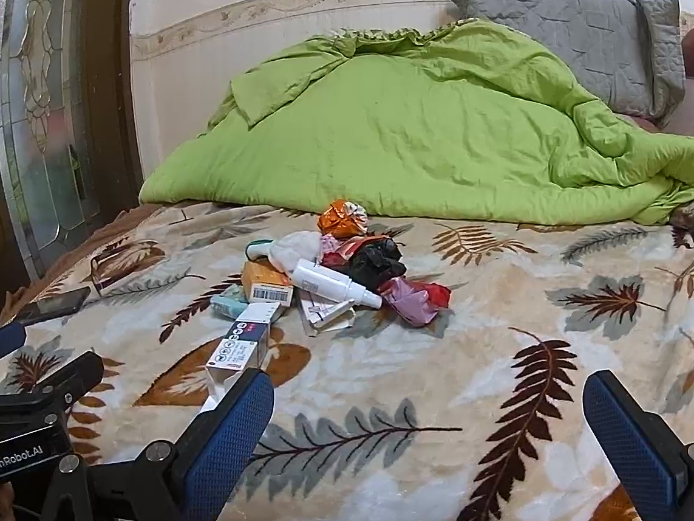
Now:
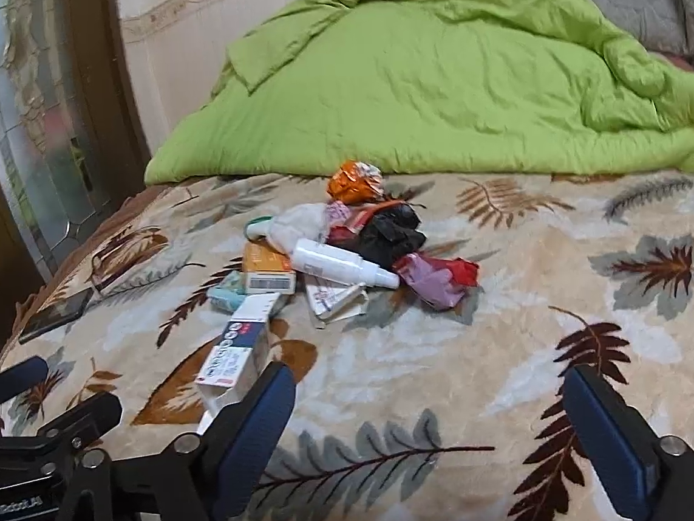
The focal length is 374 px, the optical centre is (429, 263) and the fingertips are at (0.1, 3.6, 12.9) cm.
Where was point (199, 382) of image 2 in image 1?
[210, 366]
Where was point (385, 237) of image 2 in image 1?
[373, 263]
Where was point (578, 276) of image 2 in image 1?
[535, 305]
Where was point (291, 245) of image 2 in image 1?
[290, 264]
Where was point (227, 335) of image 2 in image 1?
[235, 331]
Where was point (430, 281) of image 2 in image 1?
[410, 300]
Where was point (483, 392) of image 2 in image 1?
[451, 388]
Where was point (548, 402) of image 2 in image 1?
[506, 397]
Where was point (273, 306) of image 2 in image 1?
[274, 313]
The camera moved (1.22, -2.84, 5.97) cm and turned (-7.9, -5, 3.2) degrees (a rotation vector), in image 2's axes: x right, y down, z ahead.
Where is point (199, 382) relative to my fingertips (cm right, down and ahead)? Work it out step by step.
Same point in image 1: (210, 366)
Lens distortion: noticeable, but triangulation still works here
With the camera's turn undone = (210, 366) rotated by (7.9, 5, -3.2) degrees = (261, 319)
Parallax in y = 319 - 382 = -63 px
Pixels from centre = 319 - 263 = 56 px
Depth = (focal length * move down - pixels from centre * move ahead) / parallax = (374 * (-2.84) - 56 * 5.97) / (-63) = (-1062.16 - 334.32) / (-63) = -1396.48 / (-63) = 22.2 cm
Right of the camera ~ -16.6 cm
Down from the camera ~ 8.5 cm
Offset = (right, down, depth) - fingertips = (-16.6, 8.5, 22.2) - (0.1, 3.6, 12.9) = (-16.7, 4.9, 9.3) cm
Would closing now pinch that exact spot? no
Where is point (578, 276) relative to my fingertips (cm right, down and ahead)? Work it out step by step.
Same point in image 1: (535, 305)
Lens distortion: small
With the camera's turn undone = (535, 305) rotated by (7.9, 5, -3.2) degrees = (571, 247)
Parallax in y = 247 - 276 = -29 px
Pixels from centre = 247 - 263 = -16 px
Depth = (focal length * move down - pixels from centre * move ahead) / parallax = (374 * (-2.84) - (-16) * 5.97) / (-29) = (-1062.16 - (-95.52)) / (-29) = -966.64 / (-29) = 33.3 cm
Right of the camera ~ 14.1 cm
Down from the camera ~ 1.2 cm
Offset = (right, down, depth) - fingertips = (14.1, 1.2, 33.3) - (0.1, 3.6, 12.9) = (14.0, -2.4, 20.4) cm
Would closing now pinch that exact spot? no
